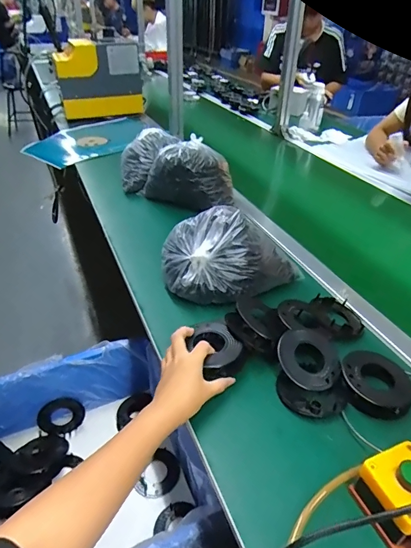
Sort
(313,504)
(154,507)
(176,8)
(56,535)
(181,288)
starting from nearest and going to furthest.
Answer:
(56,535)
(313,504)
(181,288)
(154,507)
(176,8)

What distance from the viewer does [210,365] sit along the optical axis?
0.52 metres

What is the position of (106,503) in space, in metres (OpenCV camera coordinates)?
(-0.099, 0.229, 0.382)

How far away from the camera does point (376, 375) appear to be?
54.6 cm

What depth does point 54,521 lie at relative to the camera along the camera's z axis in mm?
348

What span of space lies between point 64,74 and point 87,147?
0.36 m

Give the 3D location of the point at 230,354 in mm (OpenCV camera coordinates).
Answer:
(35, 112, 535)

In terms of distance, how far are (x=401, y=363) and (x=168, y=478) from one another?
0.51 meters

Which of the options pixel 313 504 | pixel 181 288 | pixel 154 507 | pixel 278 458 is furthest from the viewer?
pixel 154 507

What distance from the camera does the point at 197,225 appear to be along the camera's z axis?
0.68m

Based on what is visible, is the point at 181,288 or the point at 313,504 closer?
the point at 313,504

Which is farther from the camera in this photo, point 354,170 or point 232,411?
point 354,170

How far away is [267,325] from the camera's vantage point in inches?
24.47

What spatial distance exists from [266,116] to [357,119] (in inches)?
38.77

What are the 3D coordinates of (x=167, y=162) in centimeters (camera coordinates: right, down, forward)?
(-8.9, -26.4, 91.1)

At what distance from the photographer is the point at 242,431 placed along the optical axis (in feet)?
1.69

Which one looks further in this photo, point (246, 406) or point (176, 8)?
point (176, 8)

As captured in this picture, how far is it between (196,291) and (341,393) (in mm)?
275

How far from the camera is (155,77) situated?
8.367ft

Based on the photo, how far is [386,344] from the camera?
619 millimetres

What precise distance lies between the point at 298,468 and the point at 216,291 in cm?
29.5

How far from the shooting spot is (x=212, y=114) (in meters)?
1.95

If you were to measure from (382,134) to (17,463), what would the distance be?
150.0 centimetres
